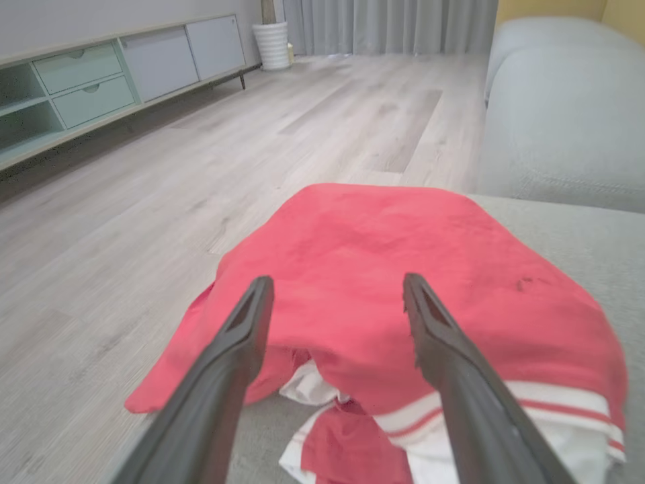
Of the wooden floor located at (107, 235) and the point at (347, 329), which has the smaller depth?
the point at (347, 329)

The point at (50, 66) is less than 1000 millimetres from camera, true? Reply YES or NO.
NO

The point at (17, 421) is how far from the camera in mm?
609 millimetres

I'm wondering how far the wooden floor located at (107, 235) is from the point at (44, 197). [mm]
557 millimetres

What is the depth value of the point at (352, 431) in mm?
172 millimetres

